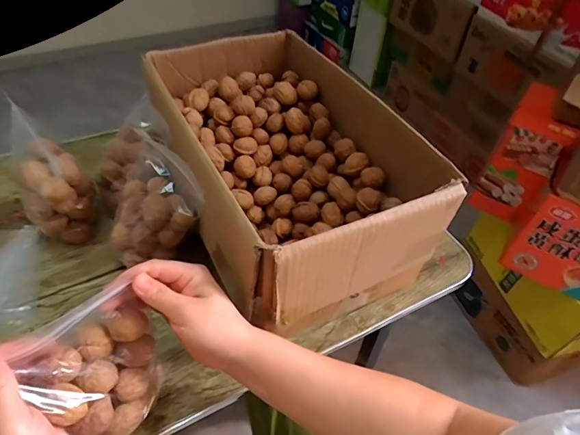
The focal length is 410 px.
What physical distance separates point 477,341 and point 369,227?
1.087 metres

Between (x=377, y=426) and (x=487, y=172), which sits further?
(x=487, y=172)

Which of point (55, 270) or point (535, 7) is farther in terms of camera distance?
point (535, 7)

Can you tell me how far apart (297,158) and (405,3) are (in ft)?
5.925

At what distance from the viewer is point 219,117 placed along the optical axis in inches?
24.32

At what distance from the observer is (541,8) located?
1.447m

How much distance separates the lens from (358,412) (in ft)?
1.192

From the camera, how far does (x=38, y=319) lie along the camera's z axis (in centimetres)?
49.8

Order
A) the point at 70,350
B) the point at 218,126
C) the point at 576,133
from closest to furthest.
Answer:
the point at 70,350 < the point at 218,126 < the point at 576,133

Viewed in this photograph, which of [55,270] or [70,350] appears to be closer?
[70,350]

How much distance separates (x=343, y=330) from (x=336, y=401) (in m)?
0.148

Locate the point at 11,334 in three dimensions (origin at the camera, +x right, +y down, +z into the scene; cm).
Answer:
(-32.7, 13.7, 48.3)

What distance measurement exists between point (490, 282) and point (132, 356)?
3.574 ft

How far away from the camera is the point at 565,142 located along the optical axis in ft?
2.933

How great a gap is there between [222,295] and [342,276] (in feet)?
0.422

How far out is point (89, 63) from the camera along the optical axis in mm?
2257

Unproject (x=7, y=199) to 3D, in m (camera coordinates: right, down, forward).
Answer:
(-0.432, -0.028, 0.629)

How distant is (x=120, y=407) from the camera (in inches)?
14.80

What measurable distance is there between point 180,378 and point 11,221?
363 mm

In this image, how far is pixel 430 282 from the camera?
1.868 feet

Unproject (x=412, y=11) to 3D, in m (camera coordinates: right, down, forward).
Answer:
(0.597, -1.003, 1.997)

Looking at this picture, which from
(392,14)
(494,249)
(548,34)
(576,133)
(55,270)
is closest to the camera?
(55,270)

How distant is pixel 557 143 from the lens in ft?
2.956
